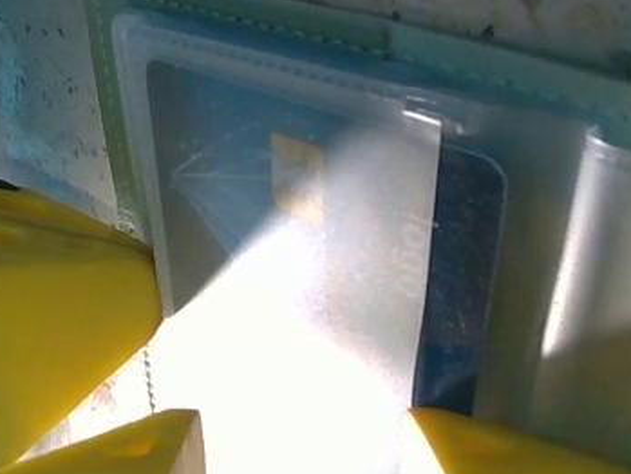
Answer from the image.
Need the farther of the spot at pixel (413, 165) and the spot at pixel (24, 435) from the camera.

The spot at pixel (24, 435)

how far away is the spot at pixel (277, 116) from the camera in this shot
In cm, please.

~8.7cm

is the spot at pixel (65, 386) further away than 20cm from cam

Nope

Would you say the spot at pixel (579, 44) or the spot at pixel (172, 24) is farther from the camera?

The spot at pixel (172, 24)

